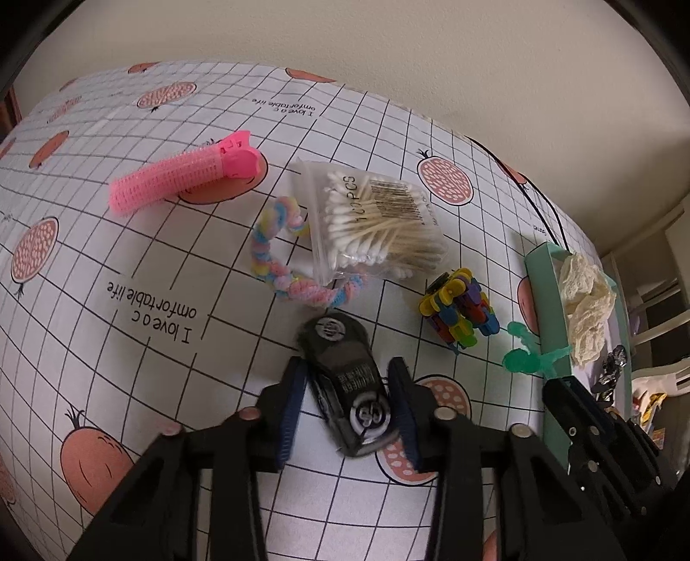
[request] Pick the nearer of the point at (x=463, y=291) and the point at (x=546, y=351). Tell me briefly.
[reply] The closer one is the point at (x=463, y=291).
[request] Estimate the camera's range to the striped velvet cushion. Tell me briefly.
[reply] This image doesn't seem to have a striped velvet cushion in it.
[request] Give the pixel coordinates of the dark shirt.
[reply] I can't answer that: there isn't a dark shirt in the photo.
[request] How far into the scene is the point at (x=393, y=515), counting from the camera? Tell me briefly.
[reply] Roughly 10.9 cm.
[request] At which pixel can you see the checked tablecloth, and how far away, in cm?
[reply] (x=130, y=345), 10.5 cm
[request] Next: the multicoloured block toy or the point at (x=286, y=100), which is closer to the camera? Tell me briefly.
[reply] Pretty sure it's the multicoloured block toy.
